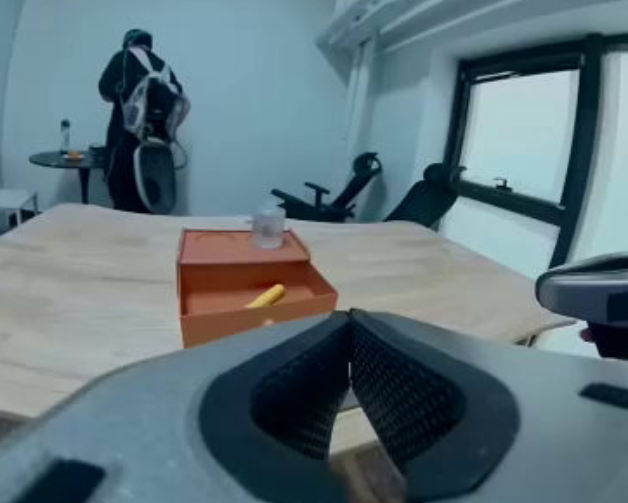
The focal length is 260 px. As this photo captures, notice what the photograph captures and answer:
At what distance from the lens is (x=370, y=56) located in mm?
1650

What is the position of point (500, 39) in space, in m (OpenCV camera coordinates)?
(1.000, -1.079, 0.885)

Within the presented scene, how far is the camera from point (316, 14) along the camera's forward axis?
1.75 meters

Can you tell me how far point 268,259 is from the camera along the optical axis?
0.49m

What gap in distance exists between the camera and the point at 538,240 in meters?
1.09

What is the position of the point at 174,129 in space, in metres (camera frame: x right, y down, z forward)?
(-0.903, -0.724, 1.440)

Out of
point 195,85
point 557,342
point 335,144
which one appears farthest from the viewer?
point 335,144

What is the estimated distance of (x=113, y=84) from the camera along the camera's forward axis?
3.513 ft

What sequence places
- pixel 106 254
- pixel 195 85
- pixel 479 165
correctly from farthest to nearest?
pixel 195 85 > pixel 479 165 > pixel 106 254

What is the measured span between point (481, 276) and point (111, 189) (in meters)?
1.83

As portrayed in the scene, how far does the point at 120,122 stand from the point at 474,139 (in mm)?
2166

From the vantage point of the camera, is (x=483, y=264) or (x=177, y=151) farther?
(x=177, y=151)

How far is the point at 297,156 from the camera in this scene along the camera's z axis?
89.90 inches

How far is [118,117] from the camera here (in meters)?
1.18

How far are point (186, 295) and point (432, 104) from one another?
1.68 meters

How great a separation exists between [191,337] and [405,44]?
7.027 feet

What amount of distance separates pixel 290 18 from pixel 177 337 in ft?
8.28

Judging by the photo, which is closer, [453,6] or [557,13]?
[557,13]

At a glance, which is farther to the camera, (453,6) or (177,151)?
(177,151)

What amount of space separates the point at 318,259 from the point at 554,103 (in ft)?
4.62

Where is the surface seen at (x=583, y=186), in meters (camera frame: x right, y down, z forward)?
(1.162, -0.205, 0.782)

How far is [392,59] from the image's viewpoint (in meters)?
1.63

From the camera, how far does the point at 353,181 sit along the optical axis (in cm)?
158.0
